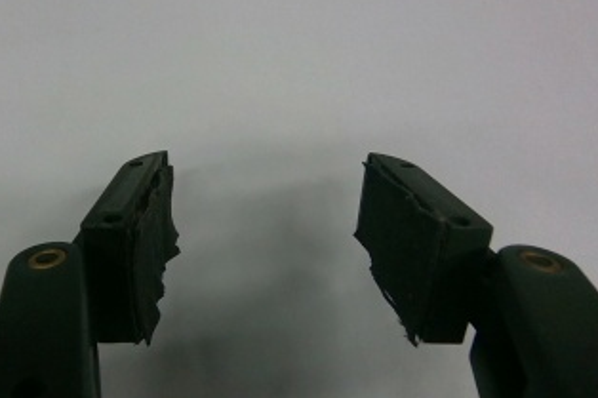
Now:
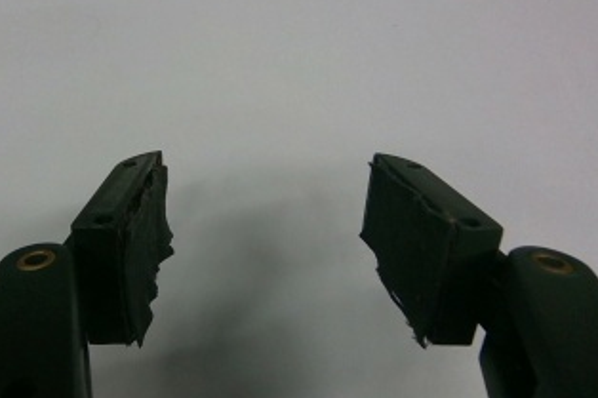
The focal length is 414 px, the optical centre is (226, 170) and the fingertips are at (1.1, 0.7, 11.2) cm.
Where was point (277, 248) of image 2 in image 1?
[276, 238]
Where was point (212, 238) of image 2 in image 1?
[213, 228]
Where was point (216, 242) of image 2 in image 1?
[217, 232]
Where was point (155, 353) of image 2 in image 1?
[157, 347]
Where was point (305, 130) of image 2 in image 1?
[304, 114]
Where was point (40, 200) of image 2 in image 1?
[38, 178]
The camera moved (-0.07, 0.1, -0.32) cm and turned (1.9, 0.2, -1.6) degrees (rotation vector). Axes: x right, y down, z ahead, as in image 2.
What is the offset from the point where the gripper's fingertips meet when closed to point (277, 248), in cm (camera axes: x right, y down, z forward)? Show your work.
Same point in image 1: (276, 238)
Lens distortion: small
Without the rotation = (276, 238) rotated by (-1.9, -0.2, 1.6) degrees = (273, 254)
Parallax in y = 254 - 248 = 6 px, too small to triangulate
Depth ≈ 13.5 cm
Right of the camera = (x - centre x) × depth / focal length = (277 - 226) × 13.5 / 414 = 1.7 cm
Down from the camera = (y - centre y) × depth / focal length = (248 - 170) × 13.5 / 414 = 2.5 cm
From the fingertips = (right, down, depth) - fingertips = (1.7, 2.5, 13.5) - (1.1, 0.7, 11.2) = (0.6, 1.8, 2.3) cm
Would the fingertips close on that exact spot? no
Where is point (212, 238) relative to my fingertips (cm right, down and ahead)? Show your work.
Same point in image 1: (213, 228)
Lens distortion: small
Without the rotation = (213, 228) rotated by (-1.9, -0.2, 1.6) degrees = (210, 242)
Parallax in y = 242 - 238 = 4 px, too small to triangulate
Depth ≈ 13.6 cm
Right of the camera = (x - centre x) × depth / focal length = (212 - 226) × 13.6 / 414 = -0.5 cm
Down from the camera = (y - centre y) × depth / focal length = (238 - 170) × 13.6 / 414 = 2.2 cm
From the fingertips = (right, down, depth) - fingertips = (-0.5, 2.2, 13.6) - (1.1, 0.7, 11.2) = (-1.6, 1.5, 2.4) cm
Would the fingertips close on that exact spot? no
